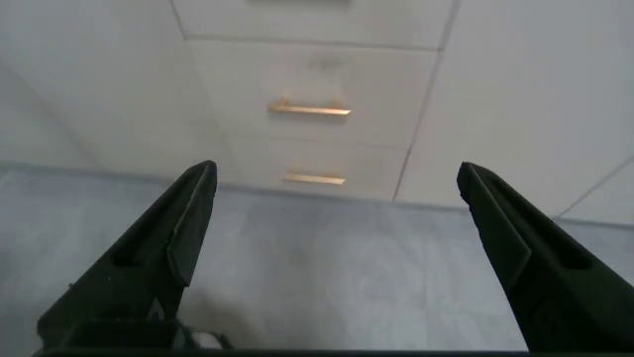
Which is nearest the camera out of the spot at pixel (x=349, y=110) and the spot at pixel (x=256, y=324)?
spot at pixel (x=349, y=110)
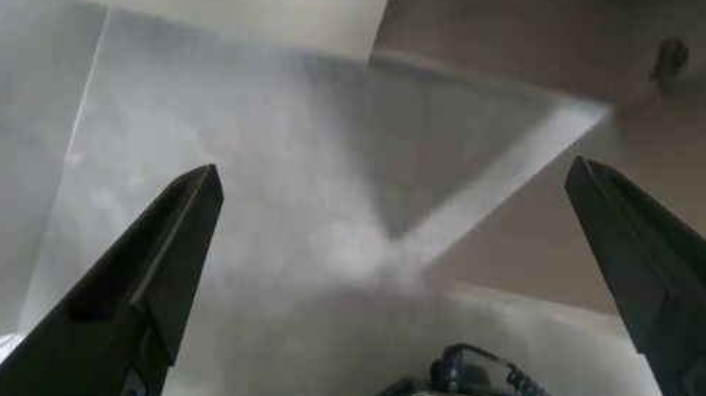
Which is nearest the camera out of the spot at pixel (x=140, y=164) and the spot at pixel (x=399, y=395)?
spot at pixel (x=399, y=395)
